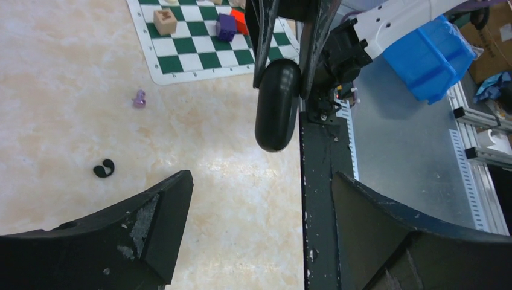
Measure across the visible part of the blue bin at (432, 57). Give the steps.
Physical size ≈ 18.6 cm
Opposite edges: (404, 81), (461, 35)
Size in the image = √((461 - 404)² + (81 - 35)²) = 73 px
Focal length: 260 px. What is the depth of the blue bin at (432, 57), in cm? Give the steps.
Depth = focal length · physical size / size in the image = 260 · 18.6 / 73 = 66.2 cm
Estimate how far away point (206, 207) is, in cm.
40.1
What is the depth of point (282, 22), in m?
0.609
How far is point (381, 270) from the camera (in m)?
0.086
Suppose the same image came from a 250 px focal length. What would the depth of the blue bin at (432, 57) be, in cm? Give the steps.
Depth = focal length · physical size / size in the image = 250 · 18.6 / 73 = 63.7 cm
